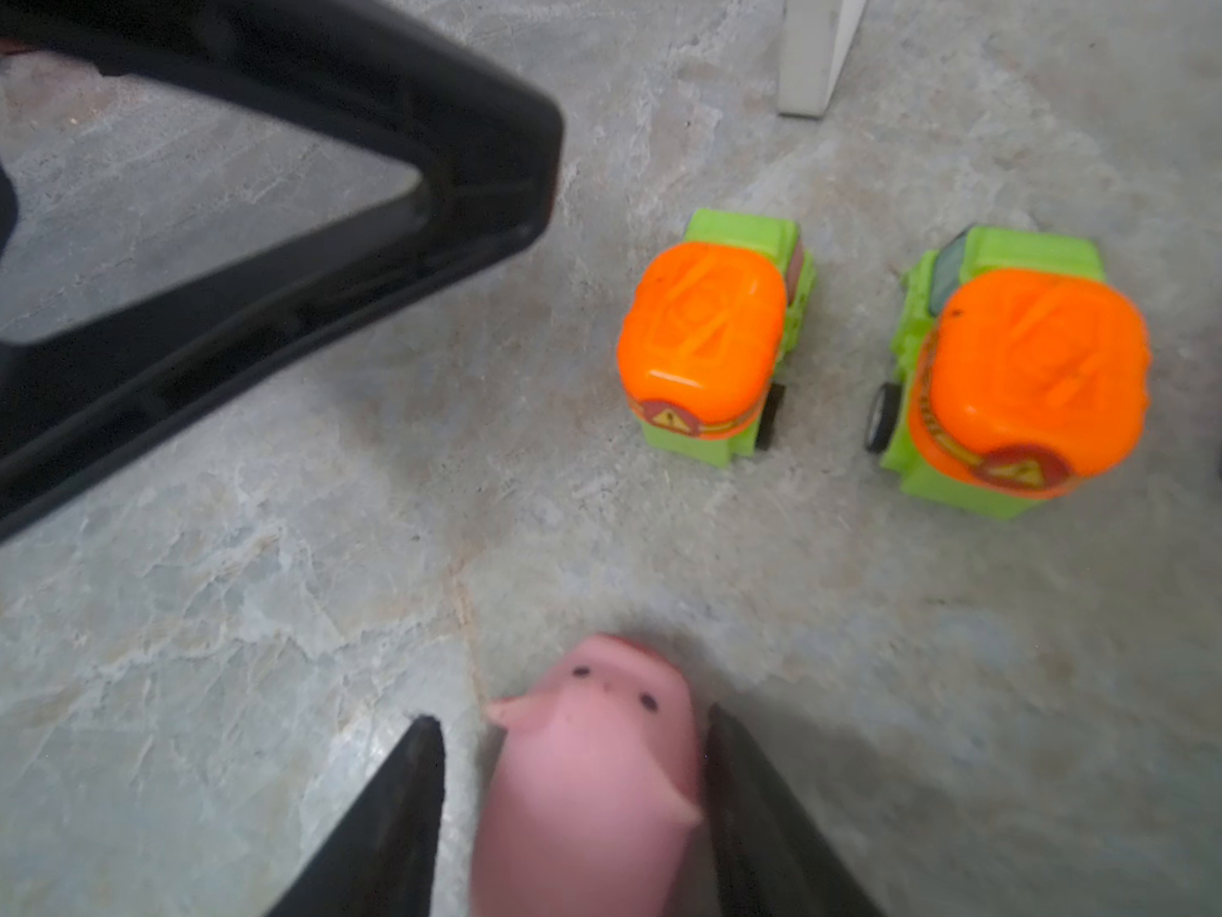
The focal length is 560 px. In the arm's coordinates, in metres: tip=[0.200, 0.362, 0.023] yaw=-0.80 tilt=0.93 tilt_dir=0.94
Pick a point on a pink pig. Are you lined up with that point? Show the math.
Pink pig: at (591, 818)
Going straight down, the gripper lands at: (567, 747)
Gap right in the image ~ 0.006 m
Gap up in the image ~ -0.008 m
Image right, in the arm's axes = (cos(yaw), sin(yaw)) = (cos(-0.80), sin(-0.80)) = (0.697, -0.717)
Image up, in the arm's axes = (-sin(yaw), cos(yaw)) = (0.717, 0.697)
Move = gap right * image right + gap up * image up = 0.006 * (0.697, -0.717) + (-0.008) * (0.717, 0.697) = (-0.002, -0.010) m
Goal = tip + move = (0.200, 0.362) + (-0.002, -0.010) = (0.198, 0.352) m
Distance to move = sqrt((-0.002)**2 + (-0.010)**2) = 0.010 m
Lined up (within 0.02 m)? 0.010 < 0.02, so yes
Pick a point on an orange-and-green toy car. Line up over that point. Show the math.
Orange-and-green toy car: at (712, 324)
Going straight down, the gripper lands at: (567, 747)
Gap right in the image ~ 0.030 m
Gap up in the image ~ 0.057 m
Image right, in the arm's axes = (cos(yaw), sin(yaw)) = (cos(-0.80), sin(-0.80)) = (0.697, -0.717)
Image up, in the arm's axes = (-sin(yaw), cos(yaw)) = (0.717, 0.697)
Move = gap right * image right + gap up * image up = 0.030 * (0.697, -0.717) + 0.057 * (0.717, 0.697) = (0.062, 0.018) m
Goal = tip + move = (0.200, 0.362) + (0.062, 0.018) = (0.262, 0.380) m
Distance to move = sqrt(0.062**2 + 0.018**2) = 0.065 m
Lined up before the move (within 0.02 m)? 0.065 >= 0.02, so no
